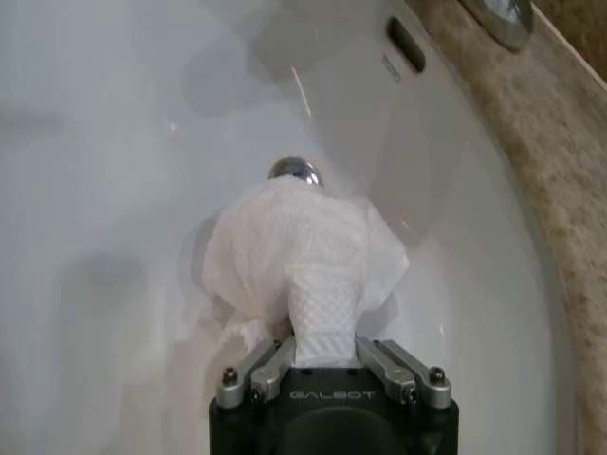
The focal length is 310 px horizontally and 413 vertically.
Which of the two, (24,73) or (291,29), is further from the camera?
(291,29)

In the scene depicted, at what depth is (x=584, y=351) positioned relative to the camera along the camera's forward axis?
0.609 ft

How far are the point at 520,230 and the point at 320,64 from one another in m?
0.216

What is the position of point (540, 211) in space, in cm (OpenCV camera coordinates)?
(17.1, -1.0, 22.3)

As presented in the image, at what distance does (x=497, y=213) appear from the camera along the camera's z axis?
246mm

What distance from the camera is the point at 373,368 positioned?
14.3cm

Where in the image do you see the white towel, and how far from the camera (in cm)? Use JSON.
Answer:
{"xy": [303, 256], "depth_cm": 18.1}

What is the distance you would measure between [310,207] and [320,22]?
203mm

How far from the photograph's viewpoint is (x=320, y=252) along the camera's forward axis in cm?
18.3

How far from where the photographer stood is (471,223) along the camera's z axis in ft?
0.855

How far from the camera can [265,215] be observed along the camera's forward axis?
0.193m

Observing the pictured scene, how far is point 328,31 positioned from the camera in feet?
1.035

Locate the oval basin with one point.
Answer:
(114, 190)

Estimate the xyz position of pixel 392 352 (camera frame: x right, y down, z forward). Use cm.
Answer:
(4.2, 4.5, 15.2)

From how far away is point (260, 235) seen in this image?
193 mm

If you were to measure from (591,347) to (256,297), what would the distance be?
203 mm

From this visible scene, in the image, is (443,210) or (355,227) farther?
(443,210)
